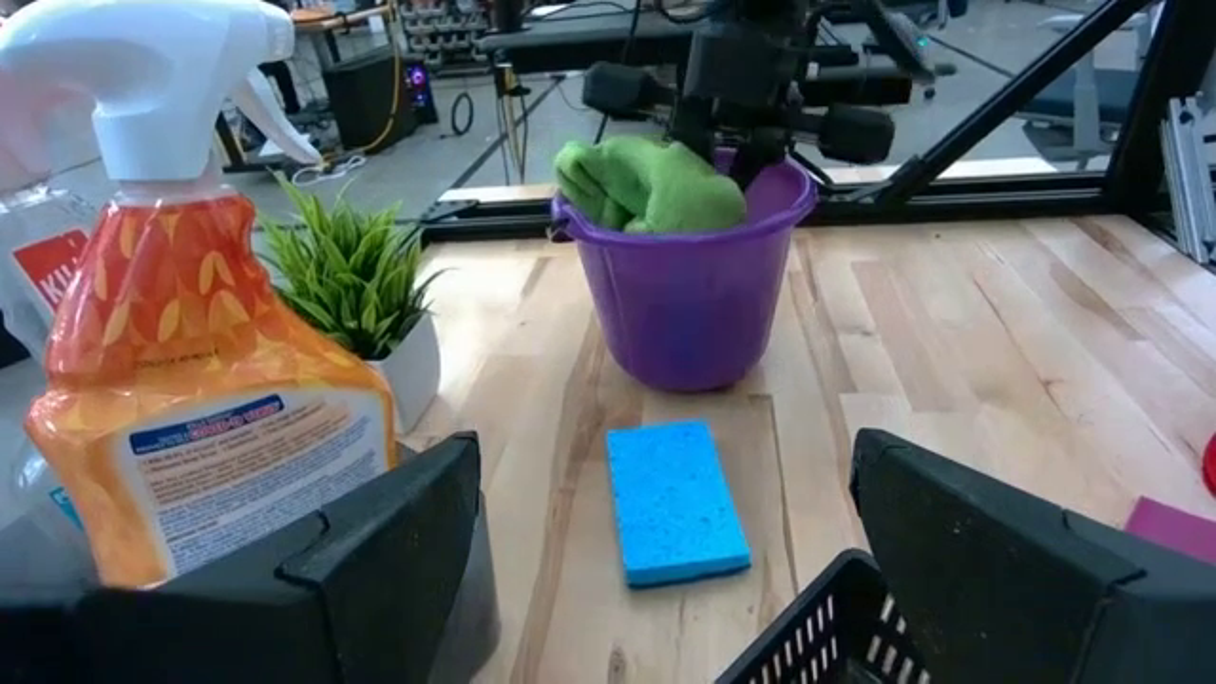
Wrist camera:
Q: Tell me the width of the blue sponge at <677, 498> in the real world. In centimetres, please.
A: 6.2
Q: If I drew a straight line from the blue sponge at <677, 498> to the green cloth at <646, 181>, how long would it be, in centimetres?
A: 18.4
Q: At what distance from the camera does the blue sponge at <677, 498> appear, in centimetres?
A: 33.2
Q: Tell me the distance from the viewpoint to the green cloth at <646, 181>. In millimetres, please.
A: 365
